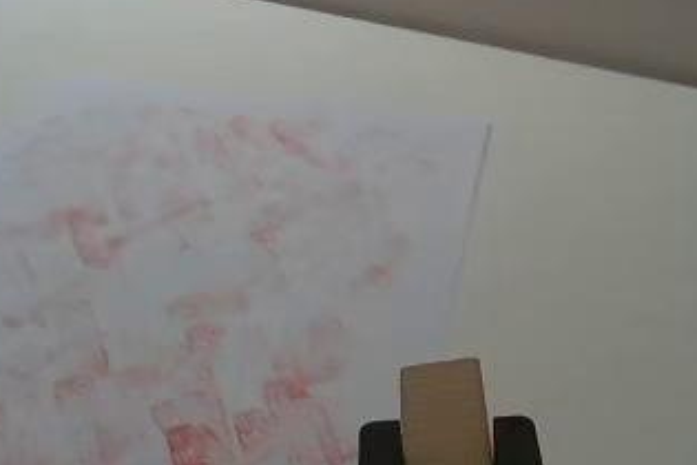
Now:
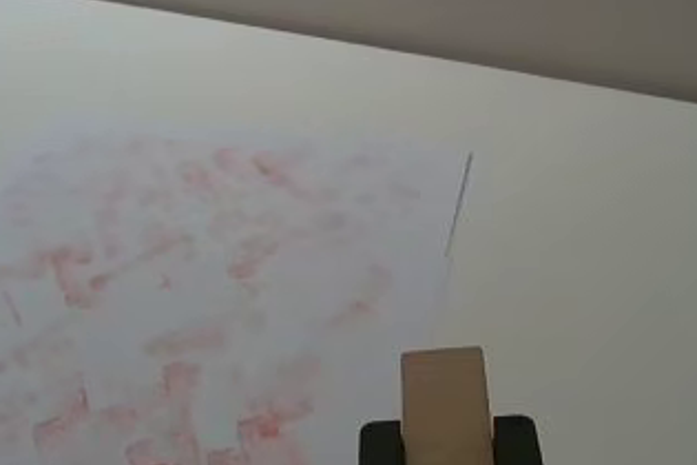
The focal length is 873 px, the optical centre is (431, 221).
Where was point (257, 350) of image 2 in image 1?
[281, 315]
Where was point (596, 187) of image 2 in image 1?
[616, 167]
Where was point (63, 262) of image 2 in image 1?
[78, 223]
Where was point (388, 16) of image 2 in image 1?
out of view
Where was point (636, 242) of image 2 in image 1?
[658, 221]
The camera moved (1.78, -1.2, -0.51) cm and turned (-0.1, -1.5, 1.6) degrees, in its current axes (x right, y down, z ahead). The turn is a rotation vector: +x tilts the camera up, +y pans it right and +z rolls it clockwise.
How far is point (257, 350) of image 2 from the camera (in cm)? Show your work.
In image 1: (281, 315)
Lens distortion: small
Corrected for the turn = (281, 315) rotated by (0.1, 1.5, -1.6) degrees = (307, 317)
Disparity in x = 307 - 257 = 50 px
Pixels from centre = 307 - 431 = -124 px
Depth = (focal length · move right - pixels from centre · move ahead) / disparity = (873 · 1.78 - (-124) · (-0.51)) / 50 = (1553.94 - 63.24) / 50 = 1490.7 / 50 = 29.8 cm
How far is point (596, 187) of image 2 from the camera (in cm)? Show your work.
In image 1: (616, 167)
Lens distortion: small
Corrected for the turn = (616, 167) rotated by (0.1, 1.5, -1.6) degrees = (638, 160)
Disparity in x = 638 - 596 = 42 px
Pixels from centre = 638 - 431 = 207 px
Depth = (focal length · move right - pixels from centre · move ahead) / disparity = (873 · 1.78 - 207 · (-0.51)) / 42 = (1553.94 - (-105.57)) / 42 = 1659.51 / 42 = 39.5 cm
